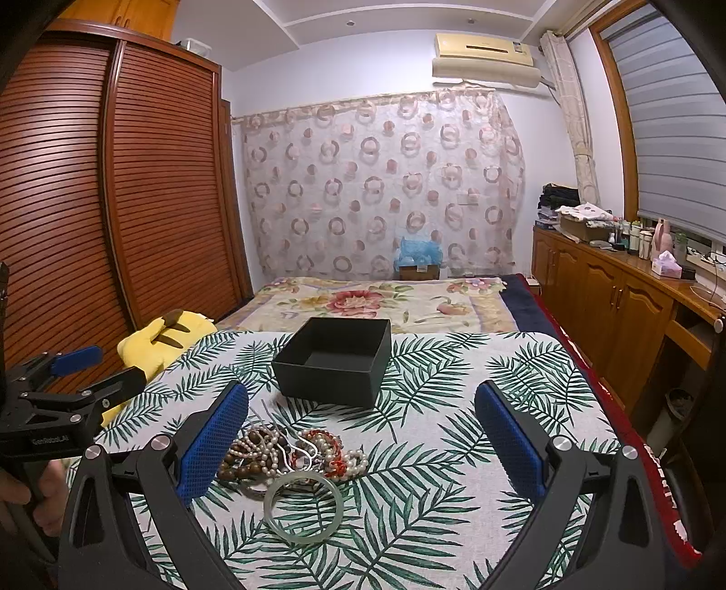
### Camera-to-spot at pixel x=147, y=228 range?
31.5 inches

### In this photo, does the spot at pixel x=249, y=111 lie less than 40 inches from the point the shot was taken from?
nope

### What distance separates the spot at pixel x=546, y=340 from the camera?
15.5 inches

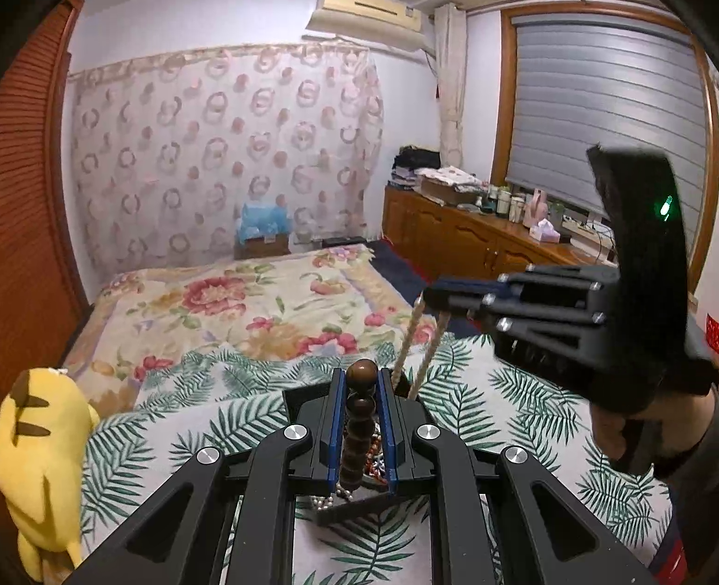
### Camera-to-spot at pixel x=575, y=419 range?
11.3 inches

### In this photo, does the spot at pixel x=491, y=86 lie less than 36 inches from the point the shot was taken from?
nope

### What distance separates the spot at pixel x=354, y=213 from the camera?
85.2 inches

